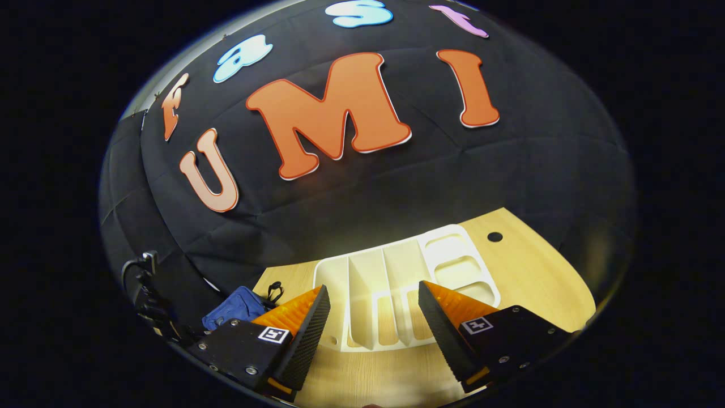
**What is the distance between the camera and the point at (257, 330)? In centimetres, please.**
6.2 cm.

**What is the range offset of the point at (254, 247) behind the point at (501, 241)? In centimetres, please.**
20.1 cm.

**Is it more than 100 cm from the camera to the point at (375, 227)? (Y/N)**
N.

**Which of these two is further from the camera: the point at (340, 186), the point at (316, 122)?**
The point at (340, 186).

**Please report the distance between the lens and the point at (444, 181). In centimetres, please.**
48.9 cm.

